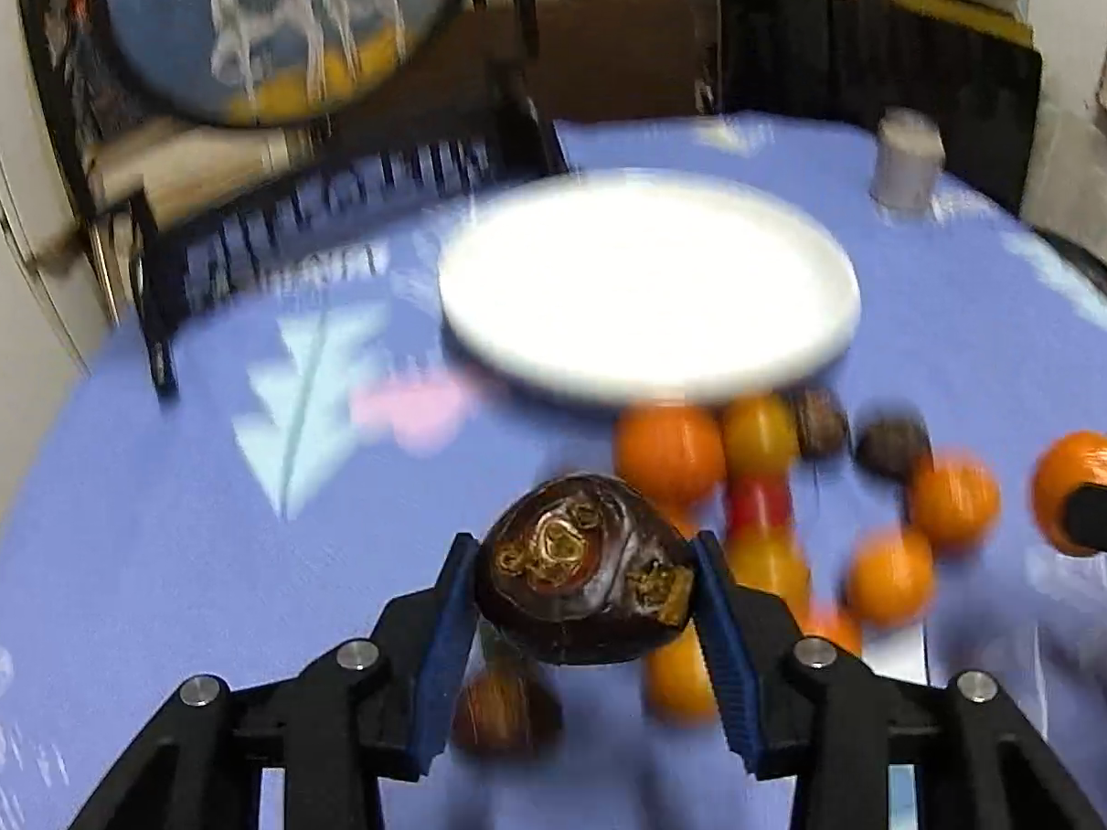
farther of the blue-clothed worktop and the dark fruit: blue-clothed worktop
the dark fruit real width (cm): 4.2
